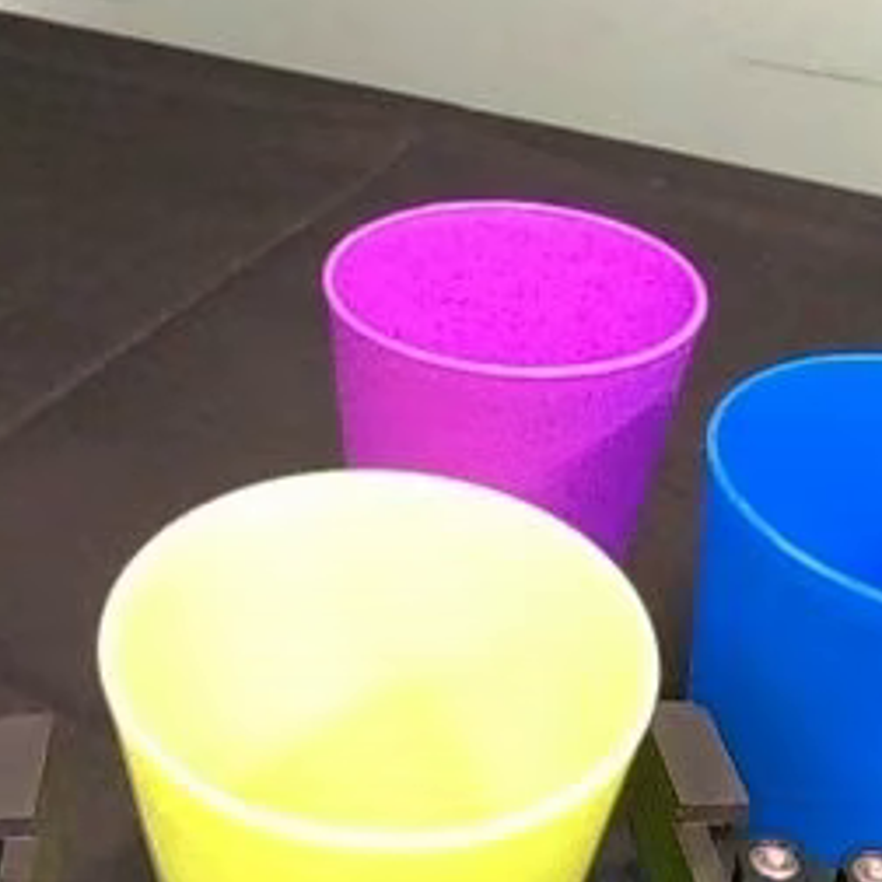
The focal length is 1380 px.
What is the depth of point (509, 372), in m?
0.21
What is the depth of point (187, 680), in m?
0.18
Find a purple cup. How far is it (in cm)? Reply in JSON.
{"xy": [498, 404], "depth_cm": 21.0}
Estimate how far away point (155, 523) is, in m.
0.31
